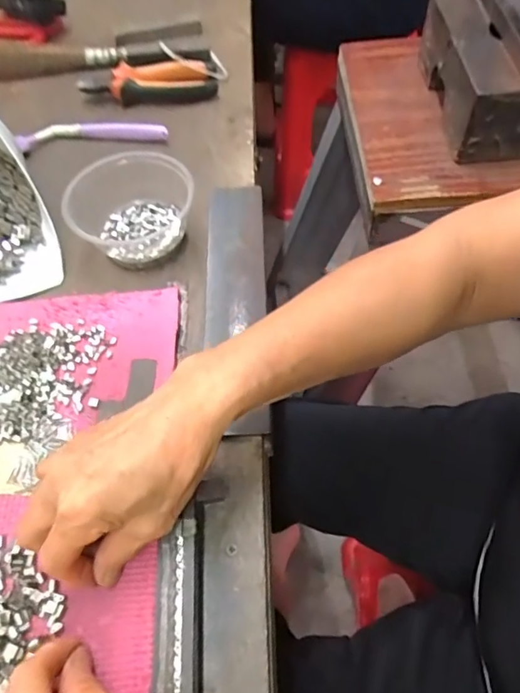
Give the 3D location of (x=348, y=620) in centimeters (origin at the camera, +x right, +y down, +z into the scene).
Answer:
(15.9, 49.4, 90.6)

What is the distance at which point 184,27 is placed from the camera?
638mm

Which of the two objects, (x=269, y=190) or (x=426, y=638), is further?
(x=269, y=190)

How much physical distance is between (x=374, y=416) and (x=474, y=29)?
414 mm

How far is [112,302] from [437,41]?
463 millimetres

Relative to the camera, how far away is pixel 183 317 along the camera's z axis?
40.8 centimetres

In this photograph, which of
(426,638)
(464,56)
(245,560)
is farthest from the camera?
(464,56)

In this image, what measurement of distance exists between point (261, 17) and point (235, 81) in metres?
0.633

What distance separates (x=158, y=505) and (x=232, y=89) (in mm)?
479

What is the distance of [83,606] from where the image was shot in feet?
0.964

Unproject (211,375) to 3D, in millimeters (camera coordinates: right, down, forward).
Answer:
(-27, 16, 277)

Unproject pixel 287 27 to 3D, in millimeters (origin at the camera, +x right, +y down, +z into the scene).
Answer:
(62, -709, 1114)

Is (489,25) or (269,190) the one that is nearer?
(489,25)

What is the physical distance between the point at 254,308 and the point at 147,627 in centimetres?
23.5

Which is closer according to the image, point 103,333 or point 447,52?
point 103,333

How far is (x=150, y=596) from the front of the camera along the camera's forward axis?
29.7cm

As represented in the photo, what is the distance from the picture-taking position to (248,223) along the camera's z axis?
0.450 meters

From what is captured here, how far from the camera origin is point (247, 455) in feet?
1.138

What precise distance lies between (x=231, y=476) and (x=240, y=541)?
4.2cm

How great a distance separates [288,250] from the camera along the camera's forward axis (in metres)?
1.011

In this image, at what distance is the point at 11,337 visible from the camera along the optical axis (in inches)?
15.40

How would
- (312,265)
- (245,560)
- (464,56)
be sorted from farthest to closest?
(312,265) → (464,56) → (245,560)

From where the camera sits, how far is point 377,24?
1157 mm
